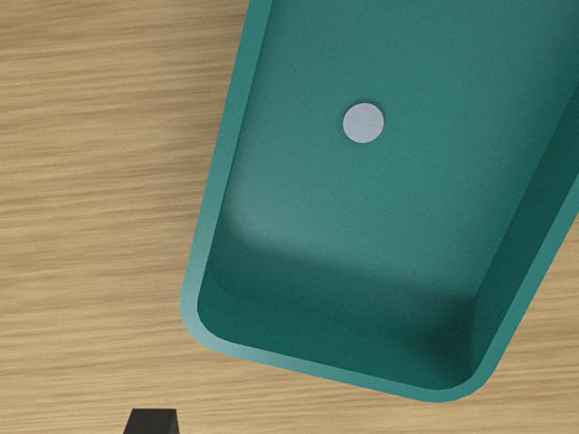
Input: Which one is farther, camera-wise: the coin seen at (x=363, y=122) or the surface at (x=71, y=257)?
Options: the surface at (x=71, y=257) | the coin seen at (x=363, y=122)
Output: the surface at (x=71, y=257)
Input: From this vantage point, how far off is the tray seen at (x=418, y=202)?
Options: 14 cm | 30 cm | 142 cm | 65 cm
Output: 30 cm
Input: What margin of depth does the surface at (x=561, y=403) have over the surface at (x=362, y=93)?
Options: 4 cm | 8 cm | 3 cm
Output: 8 cm
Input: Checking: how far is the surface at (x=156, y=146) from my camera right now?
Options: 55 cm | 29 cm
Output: 29 cm
